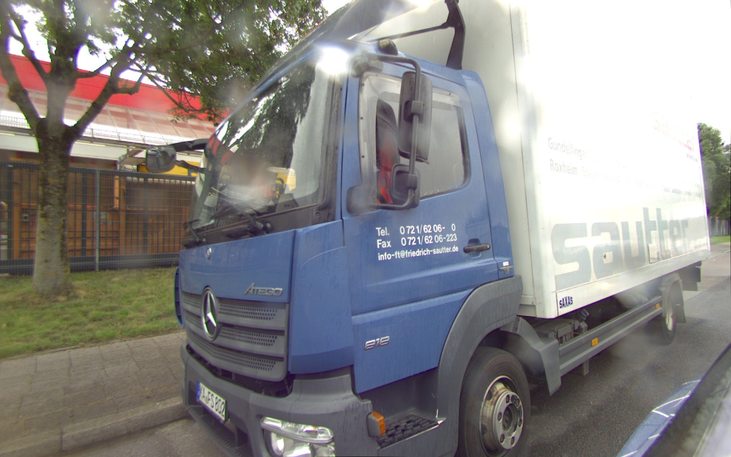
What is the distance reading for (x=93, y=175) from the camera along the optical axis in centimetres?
963

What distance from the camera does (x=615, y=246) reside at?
332 centimetres

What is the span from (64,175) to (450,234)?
702cm

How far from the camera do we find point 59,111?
20.3 ft

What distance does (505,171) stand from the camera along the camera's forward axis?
9.09 ft

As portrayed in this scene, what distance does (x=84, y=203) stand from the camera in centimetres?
903

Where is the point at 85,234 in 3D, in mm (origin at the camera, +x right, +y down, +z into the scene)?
(-6965, 254, 9564)

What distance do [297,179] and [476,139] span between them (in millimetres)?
2119

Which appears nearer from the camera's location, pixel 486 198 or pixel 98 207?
pixel 486 198

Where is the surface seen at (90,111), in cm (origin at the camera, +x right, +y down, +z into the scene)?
(-475, -191, 666)

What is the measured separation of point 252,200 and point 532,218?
1880 millimetres

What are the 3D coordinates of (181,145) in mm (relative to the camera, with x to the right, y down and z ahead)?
(-1537, -649, 3246)

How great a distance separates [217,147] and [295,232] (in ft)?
6.19

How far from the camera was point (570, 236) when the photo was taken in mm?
2755

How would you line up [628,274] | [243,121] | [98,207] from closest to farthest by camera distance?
[243,121] → [628,274] → [98,207]

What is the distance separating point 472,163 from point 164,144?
2.30 m

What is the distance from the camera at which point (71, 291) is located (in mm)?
6469

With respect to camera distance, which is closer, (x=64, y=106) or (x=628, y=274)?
(x=628, y=274)

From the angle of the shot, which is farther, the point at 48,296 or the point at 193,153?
the point at 48,296

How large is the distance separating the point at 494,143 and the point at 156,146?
2.47 meters

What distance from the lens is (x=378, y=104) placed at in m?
1.70

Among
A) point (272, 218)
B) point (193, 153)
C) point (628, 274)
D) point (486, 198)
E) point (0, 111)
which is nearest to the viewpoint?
point (272, 218)

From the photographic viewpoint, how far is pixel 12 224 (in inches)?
326
